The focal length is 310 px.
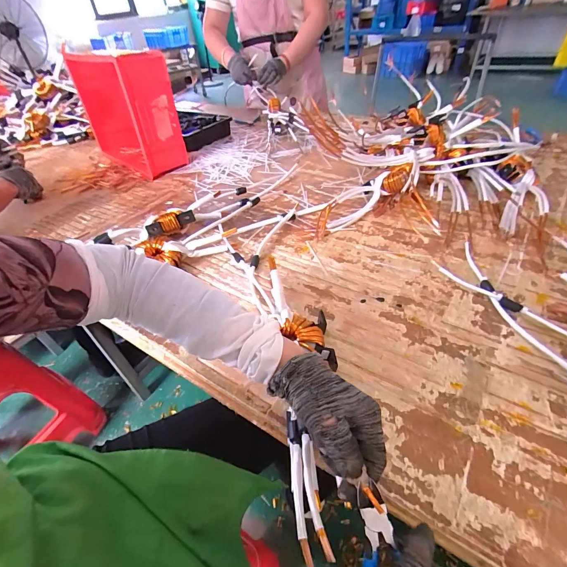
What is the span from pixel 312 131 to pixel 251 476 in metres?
1.060

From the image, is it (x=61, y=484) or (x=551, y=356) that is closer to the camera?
(x=61, y=484)

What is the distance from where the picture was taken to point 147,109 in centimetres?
87.2

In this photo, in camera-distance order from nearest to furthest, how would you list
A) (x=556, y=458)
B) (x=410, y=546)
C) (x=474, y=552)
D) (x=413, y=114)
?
(x=410, y=546) → (x=474, y=552) → (x=556, y=458) → (x=413, y=114)

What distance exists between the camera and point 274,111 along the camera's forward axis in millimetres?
1204

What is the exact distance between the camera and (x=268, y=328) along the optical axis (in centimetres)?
29.6

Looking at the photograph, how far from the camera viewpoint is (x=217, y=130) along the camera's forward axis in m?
1.182

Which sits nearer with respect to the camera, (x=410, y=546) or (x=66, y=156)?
(x=410, y=546)

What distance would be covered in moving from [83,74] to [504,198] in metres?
1.219

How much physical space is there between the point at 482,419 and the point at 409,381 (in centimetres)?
9.0

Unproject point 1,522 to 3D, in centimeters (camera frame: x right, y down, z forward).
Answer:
(-21.5, 18.3, 21.6)

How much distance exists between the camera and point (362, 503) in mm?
236

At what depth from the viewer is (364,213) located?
2.382 ft

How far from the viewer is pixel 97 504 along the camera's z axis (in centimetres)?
33.8

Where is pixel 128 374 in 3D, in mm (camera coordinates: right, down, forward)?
(-567, 337, 1087)

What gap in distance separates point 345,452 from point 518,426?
264 mm

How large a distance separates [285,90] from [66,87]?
882 mm

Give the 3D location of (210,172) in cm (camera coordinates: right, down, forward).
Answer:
(-22.4, -33.2, 97.0)

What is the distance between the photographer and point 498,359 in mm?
434

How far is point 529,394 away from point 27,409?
63.00 inches

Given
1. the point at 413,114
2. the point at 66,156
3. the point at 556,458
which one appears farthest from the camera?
the point at 66,156

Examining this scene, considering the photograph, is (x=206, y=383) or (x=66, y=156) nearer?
(x=206, y=383)

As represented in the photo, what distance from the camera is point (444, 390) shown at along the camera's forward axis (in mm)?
403
